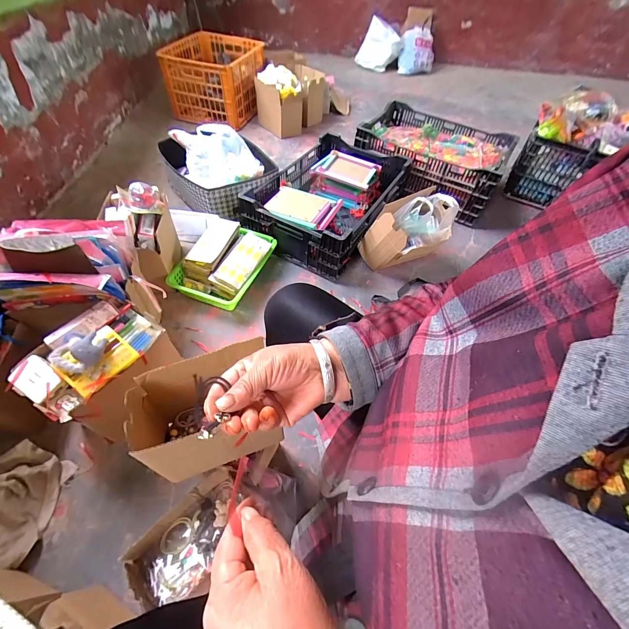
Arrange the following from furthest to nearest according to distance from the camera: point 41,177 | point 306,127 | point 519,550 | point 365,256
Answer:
point 306,127, point 41,177, point 365,256, point 519,550

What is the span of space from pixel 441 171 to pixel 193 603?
140.9cm

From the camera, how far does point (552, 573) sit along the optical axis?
124mm

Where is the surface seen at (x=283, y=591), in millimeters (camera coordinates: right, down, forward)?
(-19, 167, 186)

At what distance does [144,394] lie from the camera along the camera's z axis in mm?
471

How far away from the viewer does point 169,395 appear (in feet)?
1.63

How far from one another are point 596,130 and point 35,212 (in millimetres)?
2231

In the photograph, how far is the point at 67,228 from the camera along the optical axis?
0.70 m

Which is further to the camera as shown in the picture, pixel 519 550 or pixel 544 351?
pixel 544 351

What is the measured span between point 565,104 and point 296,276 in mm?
1333

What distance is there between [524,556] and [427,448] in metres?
0.07

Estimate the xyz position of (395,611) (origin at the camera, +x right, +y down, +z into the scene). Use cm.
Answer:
(4.3, 15.8, 16.3)

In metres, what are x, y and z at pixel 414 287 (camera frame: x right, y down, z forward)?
(0.347, -0.094, 1.064)

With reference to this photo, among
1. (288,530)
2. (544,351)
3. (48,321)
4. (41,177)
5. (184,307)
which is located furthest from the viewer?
(41,177)

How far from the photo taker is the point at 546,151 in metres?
1.27

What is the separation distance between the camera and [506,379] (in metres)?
0.17

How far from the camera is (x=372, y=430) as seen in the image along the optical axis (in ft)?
0.86

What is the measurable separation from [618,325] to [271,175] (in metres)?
1.20

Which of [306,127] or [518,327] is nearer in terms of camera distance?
[518,327]

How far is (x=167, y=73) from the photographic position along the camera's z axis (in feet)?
5.88

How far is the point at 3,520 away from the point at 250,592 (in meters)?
0.73

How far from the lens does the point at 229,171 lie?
118.2 centimetres
